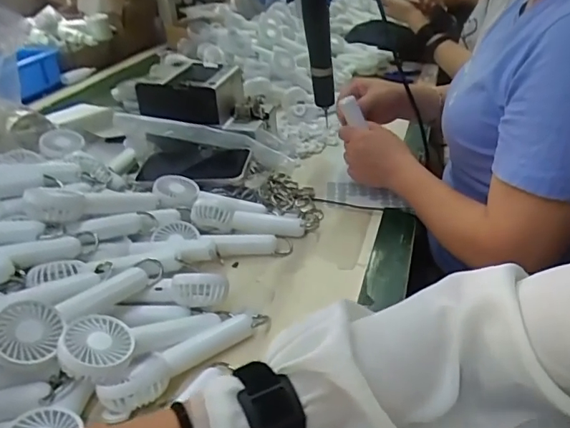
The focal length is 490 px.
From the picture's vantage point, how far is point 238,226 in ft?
2.18

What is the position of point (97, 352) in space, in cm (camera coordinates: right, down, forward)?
(-15.4, 11.5, 43.6)

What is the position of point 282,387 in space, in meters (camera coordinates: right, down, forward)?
(-0.001, 0.110, 0.314)

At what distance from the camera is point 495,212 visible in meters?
0.51

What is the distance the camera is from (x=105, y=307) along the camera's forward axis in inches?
20.51

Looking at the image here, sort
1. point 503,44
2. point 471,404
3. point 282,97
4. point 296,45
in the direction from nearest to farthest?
point 471,404 < point 503,44 < point 282,97 < point 296,45

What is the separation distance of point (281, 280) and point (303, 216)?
5.67 inches

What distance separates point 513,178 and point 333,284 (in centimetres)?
23.5

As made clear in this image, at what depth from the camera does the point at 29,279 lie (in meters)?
0.53

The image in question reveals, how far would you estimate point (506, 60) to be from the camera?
509 mm

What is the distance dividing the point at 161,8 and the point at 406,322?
151.3 cm

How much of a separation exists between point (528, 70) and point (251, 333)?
38.3 cm

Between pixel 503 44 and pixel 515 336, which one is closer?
pixel 515 336

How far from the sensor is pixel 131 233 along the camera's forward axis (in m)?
0.62

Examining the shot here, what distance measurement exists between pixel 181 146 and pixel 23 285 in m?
0.33

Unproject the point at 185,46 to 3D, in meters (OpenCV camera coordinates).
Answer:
(-0.263, -0.450, 1.394)

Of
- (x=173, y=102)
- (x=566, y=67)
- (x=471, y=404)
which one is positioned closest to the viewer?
(x=471, y=404)

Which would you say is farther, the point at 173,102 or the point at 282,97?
the point at 282,97

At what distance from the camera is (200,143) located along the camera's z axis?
0.78m

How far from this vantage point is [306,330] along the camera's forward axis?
338 millimetres

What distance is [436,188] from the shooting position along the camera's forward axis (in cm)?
59.5

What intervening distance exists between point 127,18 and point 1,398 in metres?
1.35

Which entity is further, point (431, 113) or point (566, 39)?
point (431, 113)
